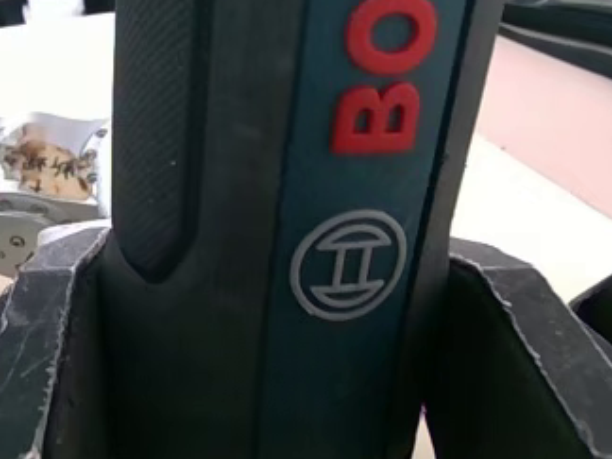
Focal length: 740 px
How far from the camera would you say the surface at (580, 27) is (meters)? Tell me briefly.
The z-distance from the camera to the surface at (580, 27) is 0.647 meters.
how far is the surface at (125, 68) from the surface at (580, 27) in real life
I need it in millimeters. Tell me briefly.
The distance separating the surface at (580, 27) and the surface at (125, 68) is roughly 652 millimeters.
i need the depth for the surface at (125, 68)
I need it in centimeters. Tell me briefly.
The estimated depth of the surface at (125, 68) from the camera is 6.5 centimeters.
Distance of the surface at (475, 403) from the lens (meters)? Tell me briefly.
Along the camera's viewing axis, the surface at (475, 403) is 0.078 meters out.
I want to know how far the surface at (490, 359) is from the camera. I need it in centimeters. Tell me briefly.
The surface at (490, 359) lies at roughly 7.5 centimeters from the camera.
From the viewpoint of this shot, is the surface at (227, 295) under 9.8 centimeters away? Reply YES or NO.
YES
